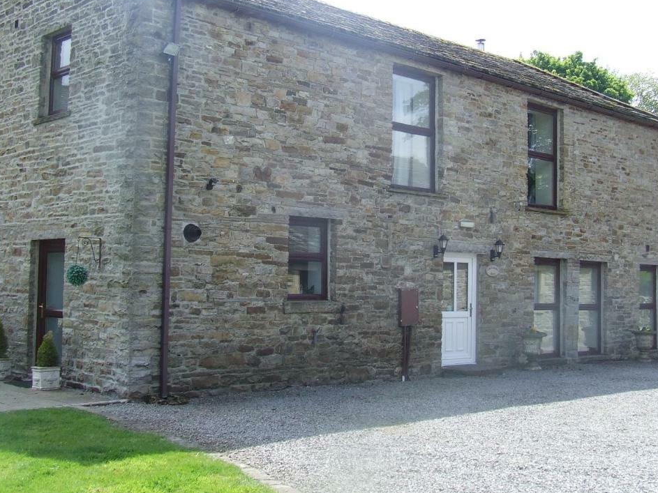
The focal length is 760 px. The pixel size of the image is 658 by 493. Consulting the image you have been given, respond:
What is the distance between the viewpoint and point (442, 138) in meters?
13.7

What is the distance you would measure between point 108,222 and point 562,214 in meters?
9.61

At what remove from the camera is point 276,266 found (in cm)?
1121

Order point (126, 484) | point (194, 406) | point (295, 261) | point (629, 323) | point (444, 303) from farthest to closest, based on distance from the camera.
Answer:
1. point (629, 323)
2. point (444, 303)
3. point (295, 261)
4. point (194, 406)
5. point (126, 484)

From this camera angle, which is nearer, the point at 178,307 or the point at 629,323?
the point at 178,307

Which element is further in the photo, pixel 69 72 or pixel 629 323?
pixel 629 323

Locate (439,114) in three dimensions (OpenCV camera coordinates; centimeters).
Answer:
(202, -241, 1377)

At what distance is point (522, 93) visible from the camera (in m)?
15.2

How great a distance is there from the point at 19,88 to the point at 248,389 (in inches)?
243

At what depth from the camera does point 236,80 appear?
35.8 feet

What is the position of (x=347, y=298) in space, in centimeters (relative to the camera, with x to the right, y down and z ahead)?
(29, 83, 1209)

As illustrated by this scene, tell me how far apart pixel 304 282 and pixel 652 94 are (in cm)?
4076

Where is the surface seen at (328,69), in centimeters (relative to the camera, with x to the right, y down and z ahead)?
(-1, -284, 1207)

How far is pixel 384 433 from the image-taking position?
27.1 ft

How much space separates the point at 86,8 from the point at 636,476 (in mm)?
9354

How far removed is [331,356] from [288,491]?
5.88 meters

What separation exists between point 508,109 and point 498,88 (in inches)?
18.9

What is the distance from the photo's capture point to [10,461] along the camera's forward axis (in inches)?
256

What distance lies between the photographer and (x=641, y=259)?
1768 cm

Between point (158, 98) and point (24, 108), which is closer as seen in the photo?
point (158, 98)

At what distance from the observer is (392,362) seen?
501 inches

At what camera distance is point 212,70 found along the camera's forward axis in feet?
34.9

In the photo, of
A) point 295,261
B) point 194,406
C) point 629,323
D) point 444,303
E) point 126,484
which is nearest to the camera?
point 126,484
